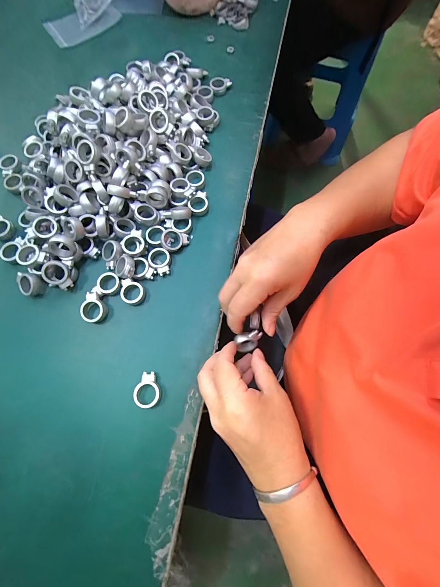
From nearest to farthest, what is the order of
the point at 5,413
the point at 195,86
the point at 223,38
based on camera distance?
1. the point at 5,413
2. the point at 195,86
3. the point at 223,38

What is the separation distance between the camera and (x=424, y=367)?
0.154 meters

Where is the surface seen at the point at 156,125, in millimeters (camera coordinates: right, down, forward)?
(-85, -225, 337)

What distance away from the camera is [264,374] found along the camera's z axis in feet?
0.798

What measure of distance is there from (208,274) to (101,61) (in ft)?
1.416

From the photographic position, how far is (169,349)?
10.98 inches

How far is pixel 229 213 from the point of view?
332 mm

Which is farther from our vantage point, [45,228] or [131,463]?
[45,228]

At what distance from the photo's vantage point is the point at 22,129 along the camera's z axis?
397mm

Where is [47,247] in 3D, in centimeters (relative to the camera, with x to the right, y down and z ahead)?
(-19.6, -5.2, 28.5)

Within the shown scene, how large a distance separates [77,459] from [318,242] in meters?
0.314

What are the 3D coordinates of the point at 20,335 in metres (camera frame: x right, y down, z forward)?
(-0.222, 0.047, 0.280)

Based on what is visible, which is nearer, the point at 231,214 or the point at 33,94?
the point at 231,214

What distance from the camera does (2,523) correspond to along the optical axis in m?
0.232

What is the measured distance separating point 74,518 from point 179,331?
196mm

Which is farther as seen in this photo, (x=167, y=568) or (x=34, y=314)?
(x=34, y=314)

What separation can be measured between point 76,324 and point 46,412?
9.2 cm

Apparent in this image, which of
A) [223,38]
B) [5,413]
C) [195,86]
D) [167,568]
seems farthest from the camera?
[223,38]

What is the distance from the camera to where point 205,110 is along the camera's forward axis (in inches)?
14.34

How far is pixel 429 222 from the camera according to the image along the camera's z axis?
0.170 m

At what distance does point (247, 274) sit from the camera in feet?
0.757

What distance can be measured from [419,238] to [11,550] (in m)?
0.427

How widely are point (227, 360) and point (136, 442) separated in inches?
4.93
